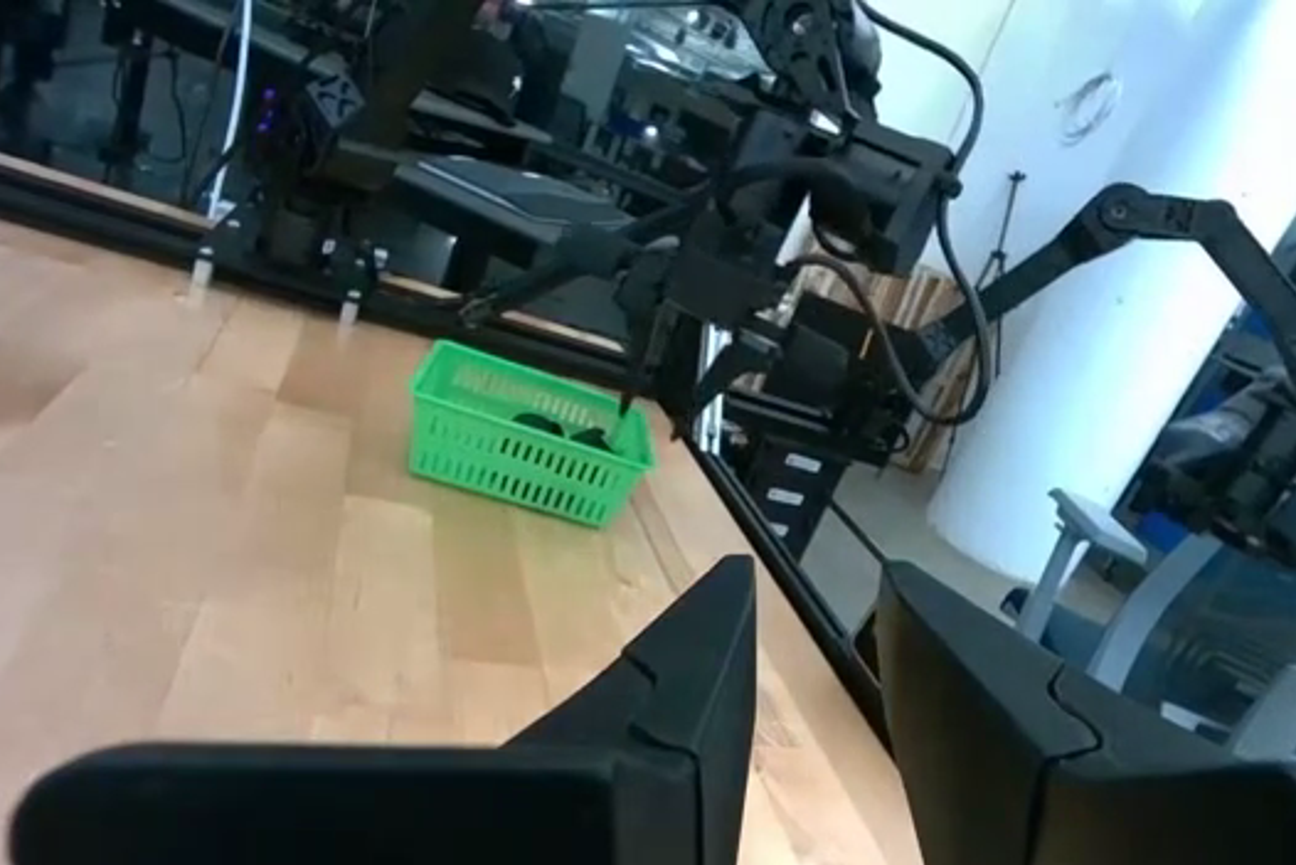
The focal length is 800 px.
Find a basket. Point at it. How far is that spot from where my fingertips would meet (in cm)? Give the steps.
Where the fingertips would meet: at (810, 595), depth ≈ 11.0 cm
Basket: at (486, 454), depth ≈ 49.9 cm
Ahead = object depth - fingertip depth = 49.9 - 11.0 = 38.9 cm
Right of the fingertips ≈ -16.6 cm
Down from the fingertips ≈ -2.0 cm
Total distance = sqrt(ahead^2 + right^2 + down^2) = sqrt(38.9^2 + (-16.6)^2 + (-2.0)^2) = 42.3 cm
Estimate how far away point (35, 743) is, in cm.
24.6
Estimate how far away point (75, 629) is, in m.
0.289
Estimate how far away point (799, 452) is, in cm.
95.9
